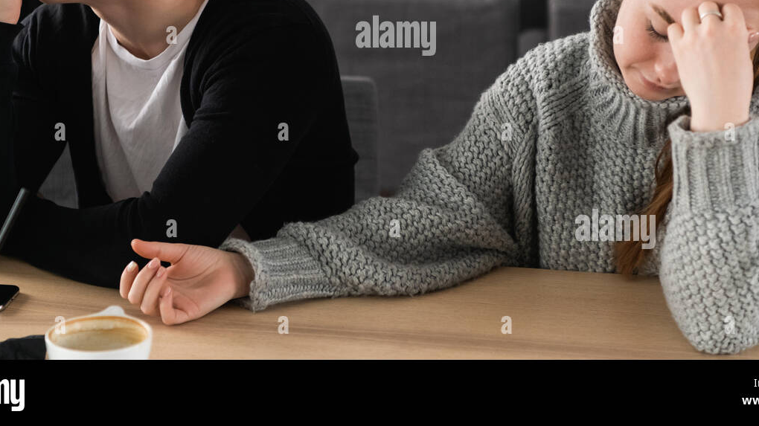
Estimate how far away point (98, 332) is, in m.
0.96
